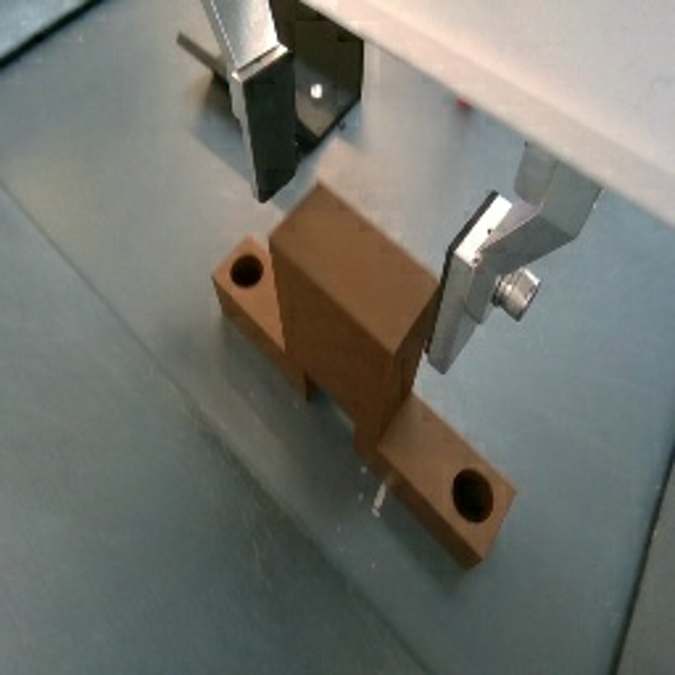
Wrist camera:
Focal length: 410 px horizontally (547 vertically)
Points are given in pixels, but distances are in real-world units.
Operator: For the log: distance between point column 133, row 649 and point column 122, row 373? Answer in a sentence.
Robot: In the real scene, point column 133, row 649 and point column 122, row 373 are separated by 12.1 centimeters, point to point.
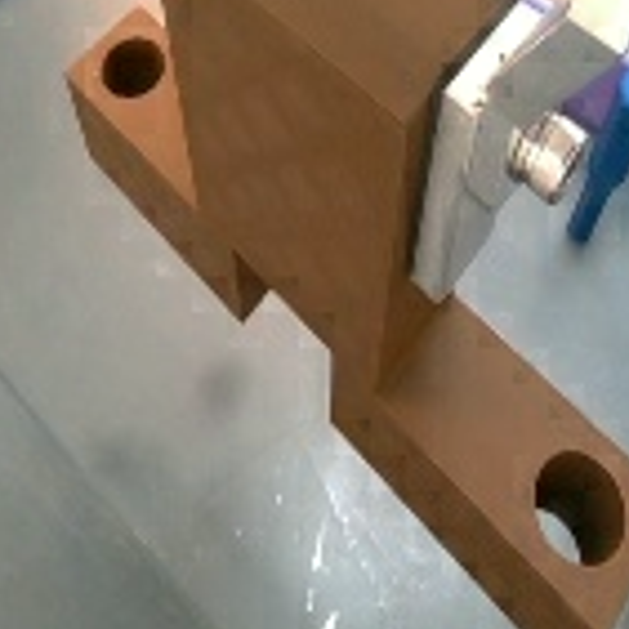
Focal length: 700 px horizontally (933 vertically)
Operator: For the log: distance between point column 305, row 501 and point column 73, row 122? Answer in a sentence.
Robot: In the real scene, point column 305, row 501 and point column 73, row 122 are separated by 26.1 centimeters, point to point.
